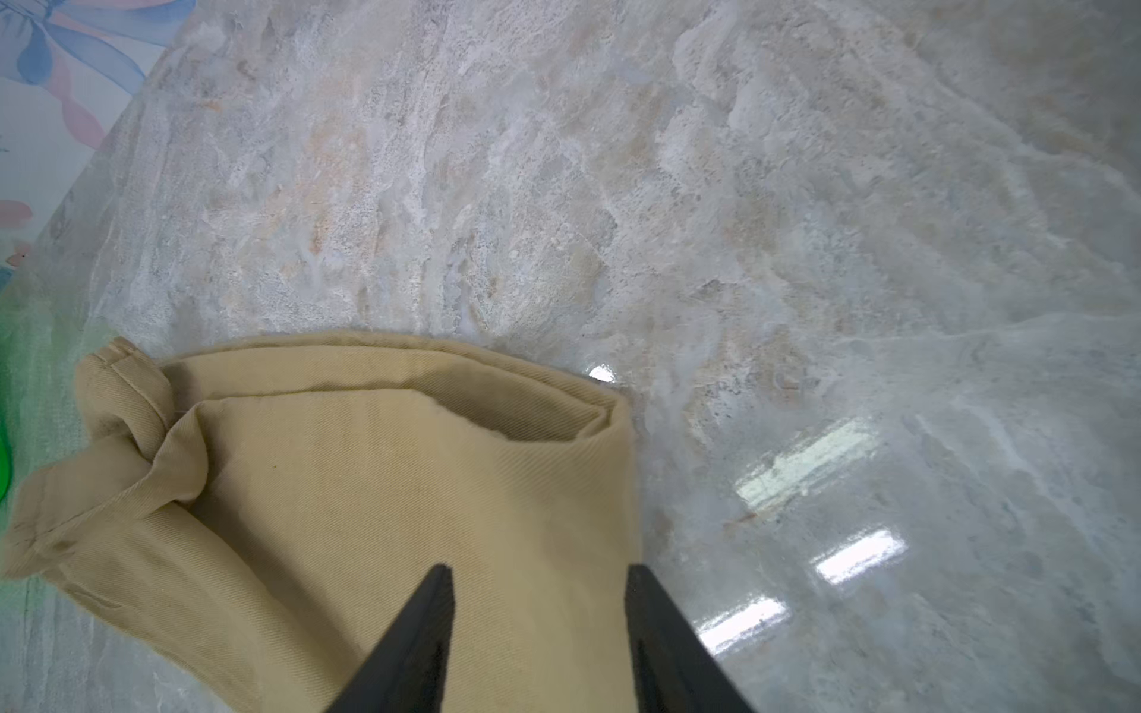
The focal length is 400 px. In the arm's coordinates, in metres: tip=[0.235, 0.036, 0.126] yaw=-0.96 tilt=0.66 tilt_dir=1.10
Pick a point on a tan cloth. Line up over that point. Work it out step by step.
Tan cloth: at (287, 469)
Spot straight below the gripper: (629, 489)
Error right in the picture: about -0.219 m
Error up in the picture: about -0.002 m
Picture right, in the arm's axes = (cos(yaw), sin(yaw)) = (cos(-0.96), sin(-0.96)) = (0.574, -0.819)
Picture up, in the arm's axes = (-sin(yaw), cos(yaw)) = (0.819, 0.574)
Move = error right * picture right + error up * picture up = -0.219 * (0.574, -0.819) + (-0.002) * (0.819, 0.574) = (-0.127, 0.178) m
New position = tip + move = (0.235, 0.036) + (-0.127, 0.178) = (0.108, 0.214) m
Distance to move = sqrt((-0.127)^2 + 0.178^2) = 0.219 m
Lined up before the move (within 0.02 m)? 0.219 >= 0.02, so no
